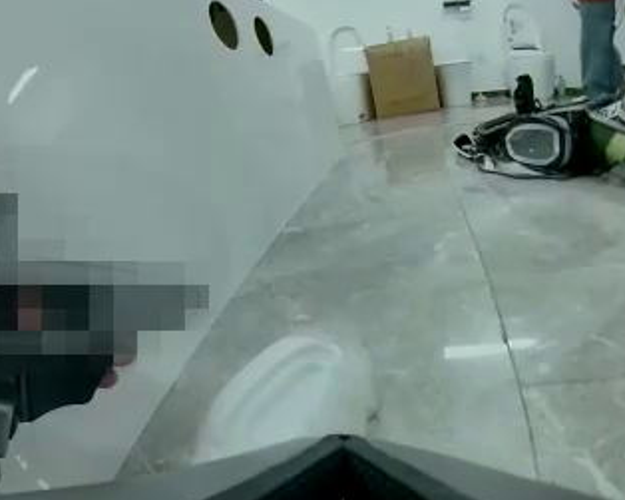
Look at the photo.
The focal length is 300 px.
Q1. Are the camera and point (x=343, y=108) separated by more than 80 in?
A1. yep

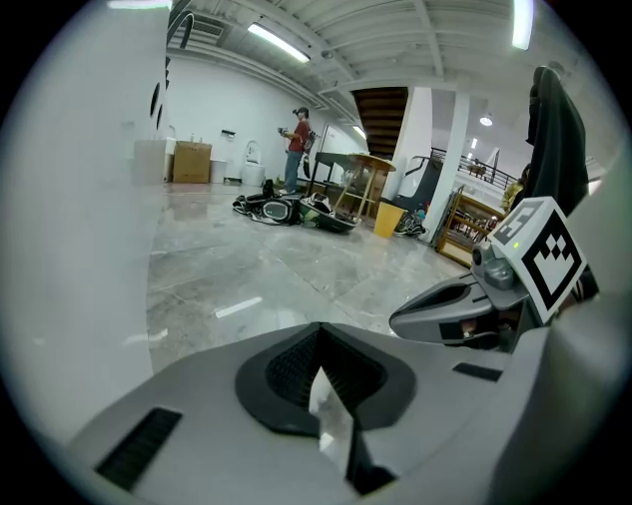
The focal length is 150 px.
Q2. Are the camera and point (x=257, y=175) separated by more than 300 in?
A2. nope

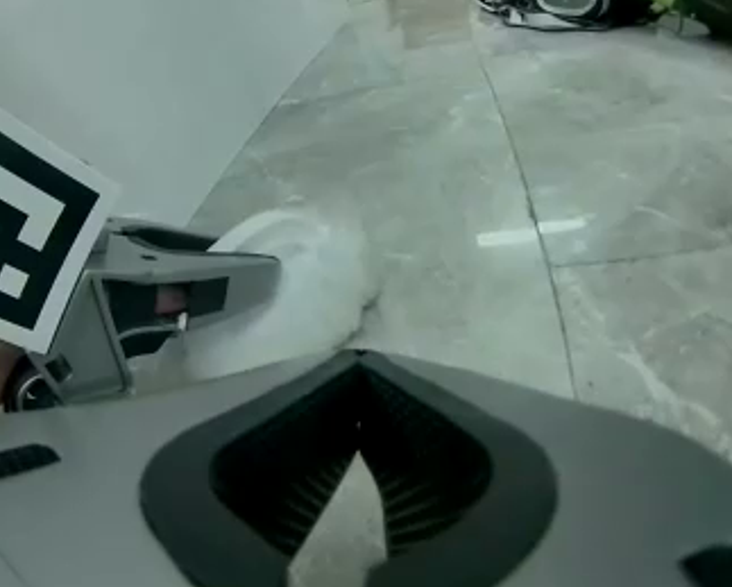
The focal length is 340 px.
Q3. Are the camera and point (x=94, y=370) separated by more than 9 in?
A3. nope

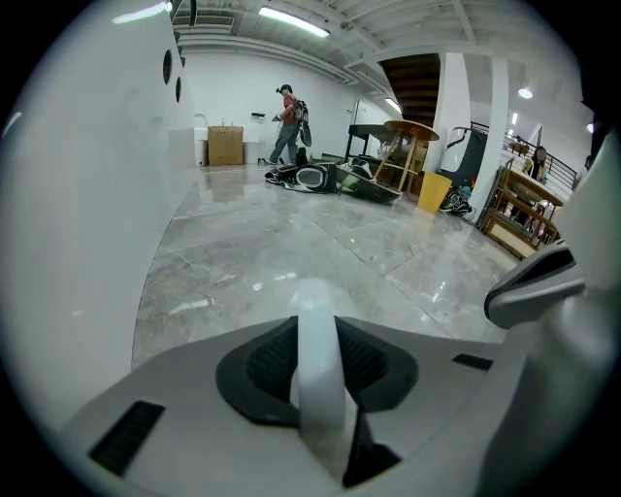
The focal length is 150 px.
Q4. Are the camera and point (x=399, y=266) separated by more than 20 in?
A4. nope

